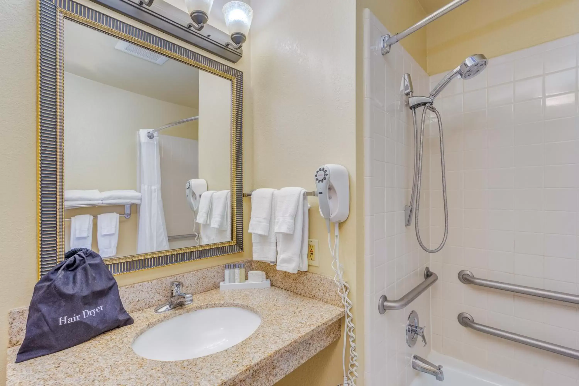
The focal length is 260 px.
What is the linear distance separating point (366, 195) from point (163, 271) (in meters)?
0.95

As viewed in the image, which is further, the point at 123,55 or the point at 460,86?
the point at 460,86

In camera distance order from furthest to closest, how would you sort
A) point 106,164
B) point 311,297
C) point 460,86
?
point 460,86, point 311,297, point 106,164

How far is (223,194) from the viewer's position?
1.42 metres

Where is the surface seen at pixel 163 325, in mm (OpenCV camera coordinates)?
(-485, 511, 1019)

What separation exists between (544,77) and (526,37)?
24 centimetres

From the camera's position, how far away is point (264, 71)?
1.48 meters

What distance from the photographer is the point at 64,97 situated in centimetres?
94

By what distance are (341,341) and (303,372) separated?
1.03ft

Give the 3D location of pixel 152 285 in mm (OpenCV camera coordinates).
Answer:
(-582, 393, 1120)

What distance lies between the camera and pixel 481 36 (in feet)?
5.05

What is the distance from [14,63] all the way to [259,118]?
0.97m

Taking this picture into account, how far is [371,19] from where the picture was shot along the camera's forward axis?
1137 mm

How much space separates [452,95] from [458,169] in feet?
1.52

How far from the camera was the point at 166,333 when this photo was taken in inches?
40.1

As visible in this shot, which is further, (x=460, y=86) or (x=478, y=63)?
(x=460, y=86)

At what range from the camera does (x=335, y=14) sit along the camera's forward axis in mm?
1156

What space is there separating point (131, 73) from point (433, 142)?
67.5 inches

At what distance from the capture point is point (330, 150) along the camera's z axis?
1.17m

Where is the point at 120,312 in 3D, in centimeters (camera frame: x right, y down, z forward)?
(-59, 42, 93)

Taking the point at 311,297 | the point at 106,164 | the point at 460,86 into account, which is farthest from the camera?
the point at 460,86

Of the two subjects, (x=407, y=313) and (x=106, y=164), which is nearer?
(x=106, y=164)

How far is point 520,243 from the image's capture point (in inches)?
55.7
